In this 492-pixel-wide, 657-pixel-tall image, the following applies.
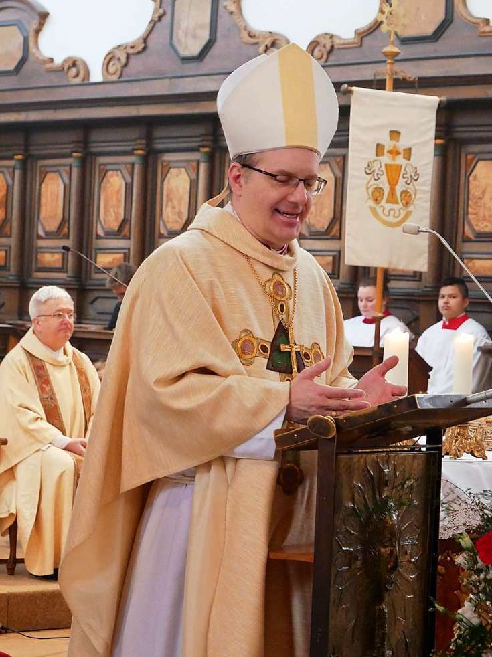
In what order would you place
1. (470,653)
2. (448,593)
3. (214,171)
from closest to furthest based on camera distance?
(470,653) → (448,593) → (214,171)

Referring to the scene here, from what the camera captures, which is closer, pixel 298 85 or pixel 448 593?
pixel 298 85

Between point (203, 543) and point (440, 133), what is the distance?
7698mm

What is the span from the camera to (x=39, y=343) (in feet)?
20.5

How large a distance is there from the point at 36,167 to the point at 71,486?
6.81 metres

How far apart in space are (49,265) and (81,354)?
18.3ft

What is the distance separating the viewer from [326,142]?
295 centimetres

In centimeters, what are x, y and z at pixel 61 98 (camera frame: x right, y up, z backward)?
(-198, 248, -1134)

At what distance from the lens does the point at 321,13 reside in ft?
33.6

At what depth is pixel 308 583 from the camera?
104 inches

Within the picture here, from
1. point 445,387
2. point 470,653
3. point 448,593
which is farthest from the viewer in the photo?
point 445,387

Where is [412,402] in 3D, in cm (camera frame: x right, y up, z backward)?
(33, -14, -206)

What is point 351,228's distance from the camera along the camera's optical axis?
671cm

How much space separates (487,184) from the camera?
31.5ft

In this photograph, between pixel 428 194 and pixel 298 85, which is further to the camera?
pixel 428 194

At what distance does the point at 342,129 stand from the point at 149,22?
2.50m

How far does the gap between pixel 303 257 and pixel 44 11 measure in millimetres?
9501

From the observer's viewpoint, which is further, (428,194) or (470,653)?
(428,194)

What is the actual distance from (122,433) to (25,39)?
9918 mm

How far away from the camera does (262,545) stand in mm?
2491

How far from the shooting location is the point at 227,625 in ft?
8.05

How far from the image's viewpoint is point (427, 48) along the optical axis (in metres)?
9.61

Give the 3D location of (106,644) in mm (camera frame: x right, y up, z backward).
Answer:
(-362, -819, -2729)
